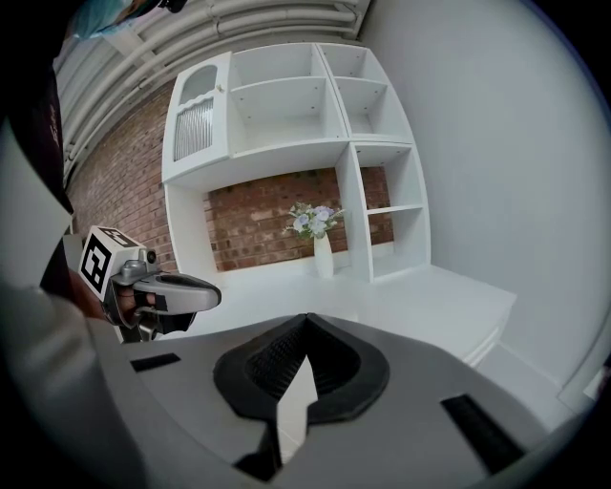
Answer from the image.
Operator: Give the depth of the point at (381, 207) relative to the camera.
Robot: Around 785 mm
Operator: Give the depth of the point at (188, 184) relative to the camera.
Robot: Around 494 mm
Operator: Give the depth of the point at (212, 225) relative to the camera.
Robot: Around 741 mm
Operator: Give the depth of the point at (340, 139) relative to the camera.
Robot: Around 428 mm
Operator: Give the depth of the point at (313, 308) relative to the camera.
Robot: Around 414 mm
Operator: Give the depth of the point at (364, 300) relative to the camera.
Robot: Around 402 mm
